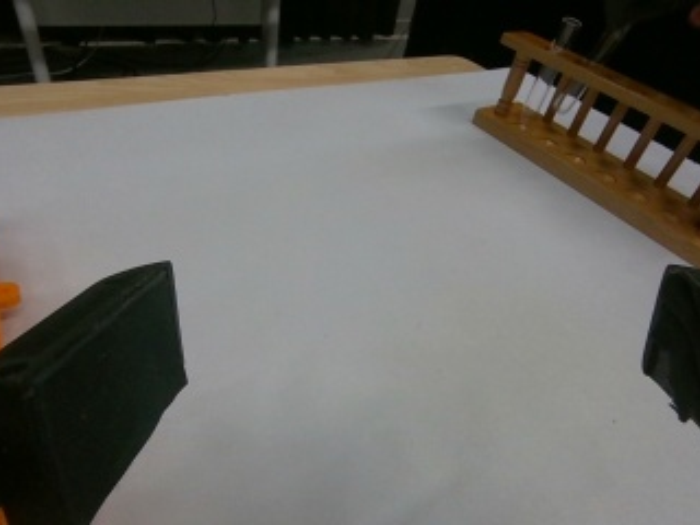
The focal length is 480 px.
Pick the farther one: the spot at 333,195 or the spot at 248,357.

spot at 333,195

the spot at 162,342 or the spot at 55,281 nearer to camera

spot at 162,342

In this image, which is closer: the spot at 259,278 or the spot at 132,344?

spot at 132,344

i need the depth for the spot at 646,265
Measure in cm. Leave out the unit.

33

